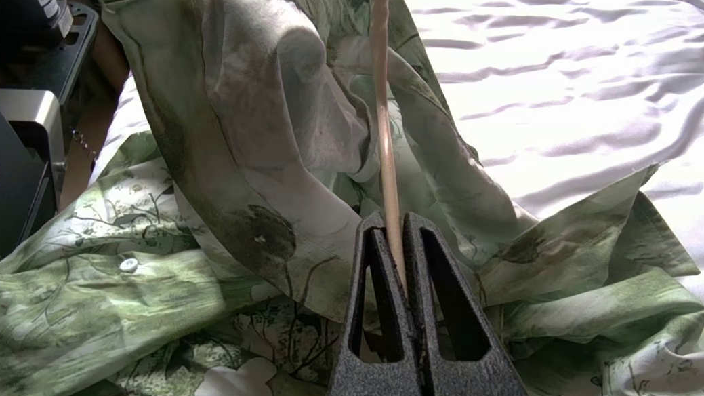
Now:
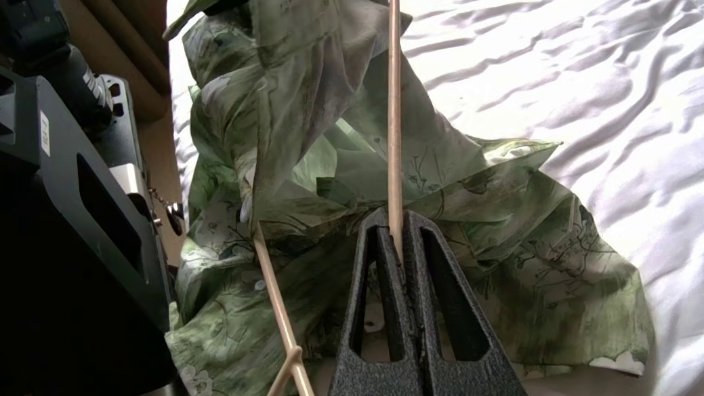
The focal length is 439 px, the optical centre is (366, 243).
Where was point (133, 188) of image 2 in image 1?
[40, 117]
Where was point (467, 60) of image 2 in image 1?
[468, 65]
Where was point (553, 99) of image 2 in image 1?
[557, 125]
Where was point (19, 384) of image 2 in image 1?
out of view
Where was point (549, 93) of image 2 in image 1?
[553, 118]
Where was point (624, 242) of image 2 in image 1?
hidden
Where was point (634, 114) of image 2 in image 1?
[655, 163]
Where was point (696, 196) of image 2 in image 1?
out of view
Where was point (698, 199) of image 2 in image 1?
out of view
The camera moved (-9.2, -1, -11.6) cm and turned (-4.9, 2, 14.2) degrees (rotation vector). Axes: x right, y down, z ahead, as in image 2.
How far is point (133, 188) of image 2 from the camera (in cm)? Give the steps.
Same point in image 1: (40, 117)
Lens distortion: small
With the camera's turn undone = (40, 117) rotated by (4.9, -2, -14.2) degrees = (-19, 163)
Disparity in x = -19 − 133 = -152 px
Pixels from centre = -19 − 366 = -385 px
Depth = (focal length × move right − pixels from centre × move ahead) / disparity = (439 × (-9.2) − (-385) × (-11.6)) / (-152) = (-4038.8 − 4466) / (-152) = -8504.8 / (-152) = 56.0 cm
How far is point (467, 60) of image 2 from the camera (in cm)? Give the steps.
Same point in image 1: (468, 65)
Lens distortion: small
With the camera's turn undone = (468, 65) rotated by (4.9, -2, -14.2) degrees = (403, 2)
Disparity in x = 403 − 467 = -64 px
Pixels from centre = 403 − 366 = 37 px
Depth = (focal length × move right − pixels from centre × move ahead) / disparity = (439 × (-9.2) − 37 × (-11.6)) / (-64) = (-4038.8 − (-429.2)) / (-64) = -3609.6 / (-64) = 56.4 cm
